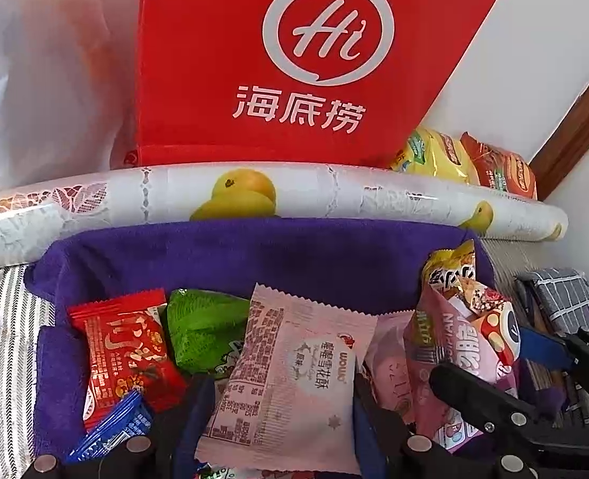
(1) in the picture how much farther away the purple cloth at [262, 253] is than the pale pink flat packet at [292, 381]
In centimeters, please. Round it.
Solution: about 12 centimeters
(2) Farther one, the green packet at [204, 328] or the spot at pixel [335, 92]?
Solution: the spot at pixel [335, 92]
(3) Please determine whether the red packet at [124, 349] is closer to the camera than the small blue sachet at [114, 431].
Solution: no
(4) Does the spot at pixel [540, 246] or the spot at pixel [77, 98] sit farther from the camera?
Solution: the spot at pixel [540, 246]
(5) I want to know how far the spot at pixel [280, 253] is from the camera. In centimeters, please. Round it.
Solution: about 23 centimeters
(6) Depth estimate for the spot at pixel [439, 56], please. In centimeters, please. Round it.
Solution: about 20 centimeters
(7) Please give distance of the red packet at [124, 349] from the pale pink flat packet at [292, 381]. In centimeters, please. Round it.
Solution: about 9 centimeters
